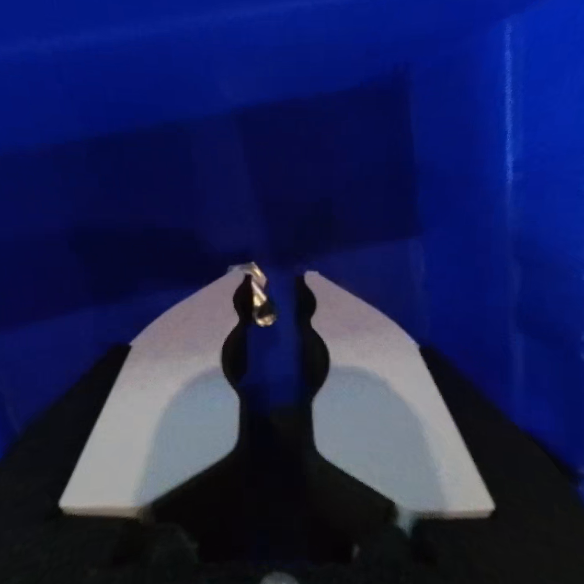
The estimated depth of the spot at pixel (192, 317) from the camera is 104 mm.
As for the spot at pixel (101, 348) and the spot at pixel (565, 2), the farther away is the spot at pixel (101, 348).
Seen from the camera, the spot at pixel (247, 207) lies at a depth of 165 mm.
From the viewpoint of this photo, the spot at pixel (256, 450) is 189 mm away.
